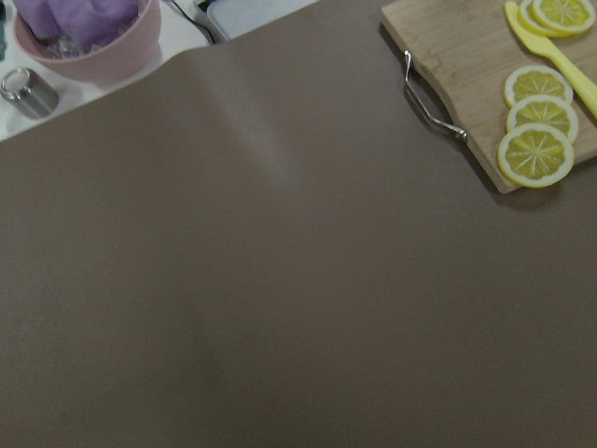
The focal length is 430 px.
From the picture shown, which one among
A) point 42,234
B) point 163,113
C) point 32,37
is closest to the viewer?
point 42,234

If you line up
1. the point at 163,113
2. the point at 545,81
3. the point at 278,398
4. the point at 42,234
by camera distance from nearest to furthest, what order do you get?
the point at 278,398, the point at 545,81, the point at 42,234, the point at 163,113

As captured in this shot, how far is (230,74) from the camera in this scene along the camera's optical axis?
532 millimetres

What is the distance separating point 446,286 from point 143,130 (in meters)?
0.382

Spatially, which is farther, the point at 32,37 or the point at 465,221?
the point at 32,37

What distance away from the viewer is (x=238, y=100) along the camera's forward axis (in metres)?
0.509

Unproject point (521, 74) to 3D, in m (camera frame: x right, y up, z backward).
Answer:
(0.216, 0.148, -0.420)

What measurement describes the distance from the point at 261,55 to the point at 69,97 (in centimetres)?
28.9

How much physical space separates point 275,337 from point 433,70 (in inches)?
12.31

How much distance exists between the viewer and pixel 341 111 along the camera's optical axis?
0.472 meters

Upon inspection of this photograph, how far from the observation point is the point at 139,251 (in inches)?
17.37

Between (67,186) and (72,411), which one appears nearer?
(72,411)

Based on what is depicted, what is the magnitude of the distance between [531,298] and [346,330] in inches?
6.01

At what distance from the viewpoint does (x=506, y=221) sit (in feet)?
1.255

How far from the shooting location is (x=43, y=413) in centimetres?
38.5

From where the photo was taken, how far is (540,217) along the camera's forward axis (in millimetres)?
378

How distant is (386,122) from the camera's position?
17.82 inches

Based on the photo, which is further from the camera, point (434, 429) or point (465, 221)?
point (465, 221)

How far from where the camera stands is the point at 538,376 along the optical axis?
328mm

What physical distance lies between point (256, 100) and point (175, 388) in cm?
31.9

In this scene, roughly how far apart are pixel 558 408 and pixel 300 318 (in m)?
0.206

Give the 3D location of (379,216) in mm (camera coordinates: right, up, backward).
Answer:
(76, 10, -409)

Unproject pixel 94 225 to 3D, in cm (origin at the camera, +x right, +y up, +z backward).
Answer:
(-22.0, 0.1, -46.7)
